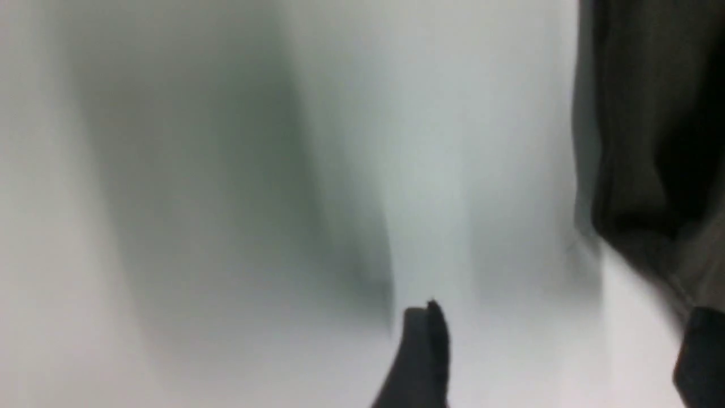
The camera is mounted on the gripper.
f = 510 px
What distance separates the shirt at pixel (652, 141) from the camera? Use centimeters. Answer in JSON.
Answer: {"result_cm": 13.5}
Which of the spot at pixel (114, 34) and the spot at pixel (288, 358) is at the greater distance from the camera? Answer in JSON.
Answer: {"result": "spot at pixel (288, 358)"}
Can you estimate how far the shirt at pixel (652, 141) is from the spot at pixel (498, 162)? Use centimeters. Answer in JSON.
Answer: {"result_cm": 4.0}
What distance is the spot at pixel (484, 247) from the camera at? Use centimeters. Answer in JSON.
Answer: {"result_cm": 14.0}
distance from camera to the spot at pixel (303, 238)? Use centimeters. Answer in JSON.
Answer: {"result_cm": 13.1}
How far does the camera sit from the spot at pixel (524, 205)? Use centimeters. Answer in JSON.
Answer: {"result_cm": 13.9}
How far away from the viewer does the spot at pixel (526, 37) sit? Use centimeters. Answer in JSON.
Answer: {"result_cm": 13.0}
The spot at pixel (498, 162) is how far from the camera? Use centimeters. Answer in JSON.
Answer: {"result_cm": 13.6}
